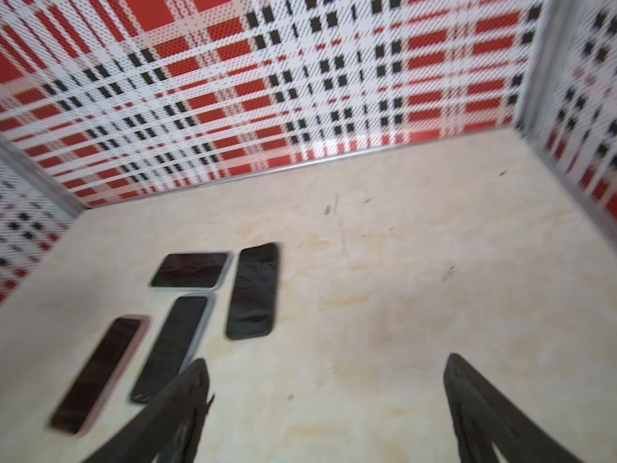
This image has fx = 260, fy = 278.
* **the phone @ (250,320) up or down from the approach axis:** down
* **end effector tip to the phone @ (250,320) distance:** 12.2 inches
